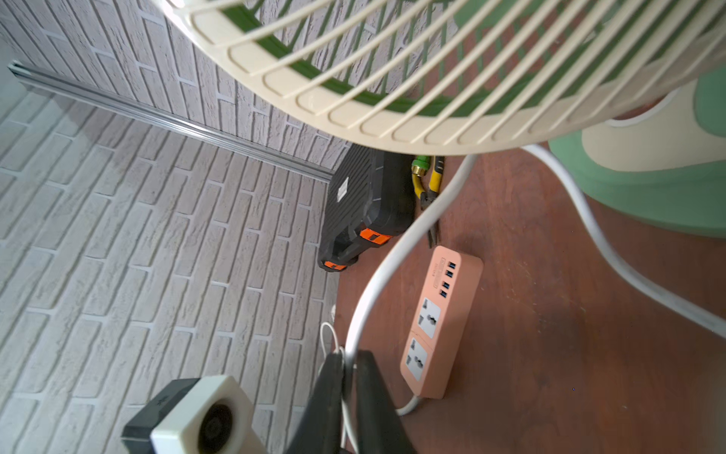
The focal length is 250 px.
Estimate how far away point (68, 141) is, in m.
0.652
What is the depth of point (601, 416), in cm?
16.5
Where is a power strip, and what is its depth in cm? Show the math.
Position in the image: (455, 268)
Opposite edges: (416, 395), (460, 253)
Apparent span = sqrt((460 - 416)^2 + (395 - 253)^2) = 149 px
True span ≈ 15.8 cm
Depth = focal length * true span / apparent span = 250 * 15.8 / 149 = 26.5 cm
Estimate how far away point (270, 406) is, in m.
0.600
